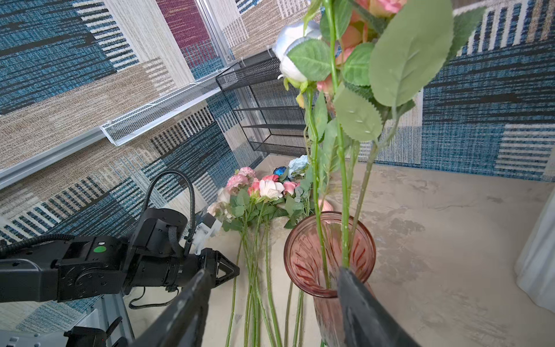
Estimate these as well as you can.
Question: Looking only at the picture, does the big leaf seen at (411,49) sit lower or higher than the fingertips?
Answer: higher

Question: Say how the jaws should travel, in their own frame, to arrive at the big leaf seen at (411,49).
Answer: 91 mm to the right, then 98 mm up, then 90 mm forward

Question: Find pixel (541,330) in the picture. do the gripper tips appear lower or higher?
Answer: higher

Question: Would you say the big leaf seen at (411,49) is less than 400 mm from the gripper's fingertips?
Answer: yes

